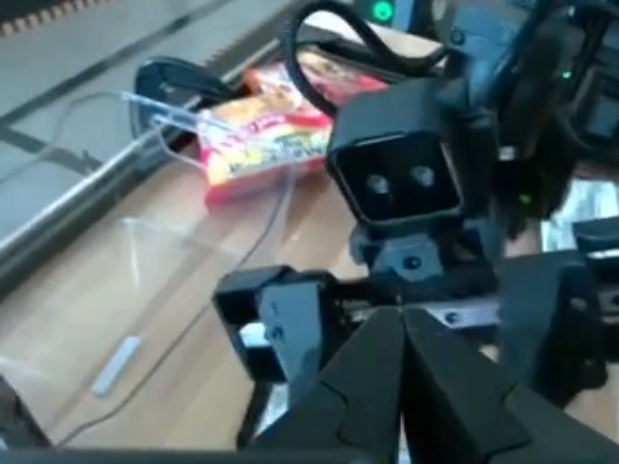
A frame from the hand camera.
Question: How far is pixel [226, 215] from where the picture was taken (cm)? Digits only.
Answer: 49.5

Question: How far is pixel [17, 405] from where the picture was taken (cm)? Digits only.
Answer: 23.5

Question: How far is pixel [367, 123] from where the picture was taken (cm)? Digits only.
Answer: 22.4

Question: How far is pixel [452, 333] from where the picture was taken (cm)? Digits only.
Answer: 9.1

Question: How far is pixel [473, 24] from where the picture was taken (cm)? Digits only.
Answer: 25.6

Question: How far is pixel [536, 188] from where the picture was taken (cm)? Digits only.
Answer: 30.0

